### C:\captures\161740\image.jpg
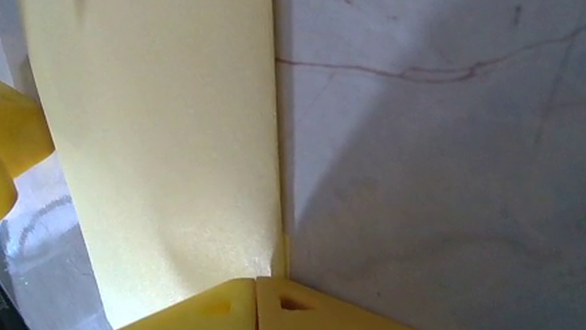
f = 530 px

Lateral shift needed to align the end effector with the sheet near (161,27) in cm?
1.6 left
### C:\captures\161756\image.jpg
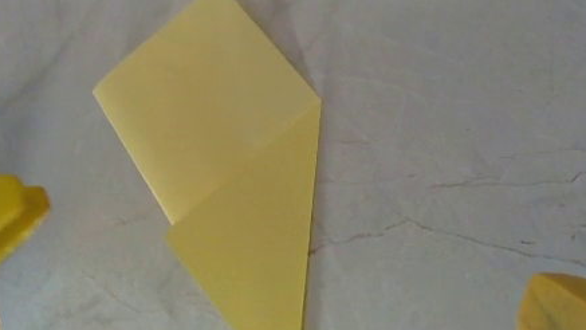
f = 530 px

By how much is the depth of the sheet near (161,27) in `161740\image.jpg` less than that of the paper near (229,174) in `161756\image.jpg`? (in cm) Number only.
16.2
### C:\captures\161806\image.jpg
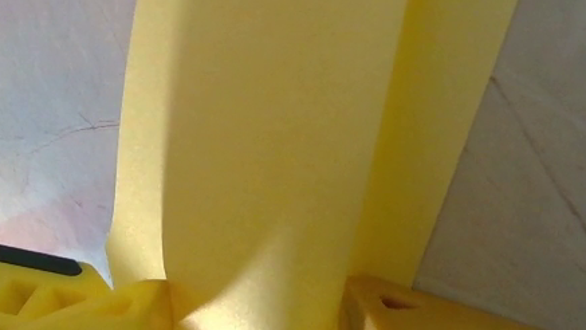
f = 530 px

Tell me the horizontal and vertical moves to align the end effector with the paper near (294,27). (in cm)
0.5 right and 5.0 up
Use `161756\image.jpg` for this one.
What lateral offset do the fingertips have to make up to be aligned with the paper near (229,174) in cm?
1.1 left
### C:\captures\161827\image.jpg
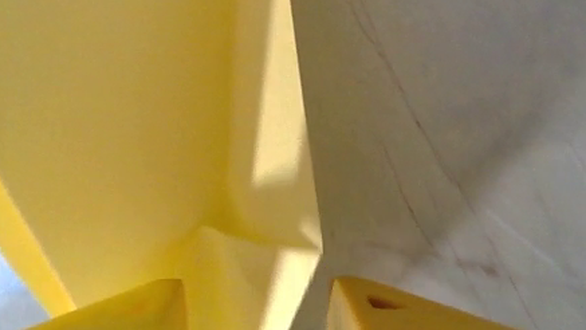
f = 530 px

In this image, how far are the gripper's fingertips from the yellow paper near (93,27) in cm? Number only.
5.7
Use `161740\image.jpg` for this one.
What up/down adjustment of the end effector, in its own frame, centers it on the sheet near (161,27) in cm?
4.5 up
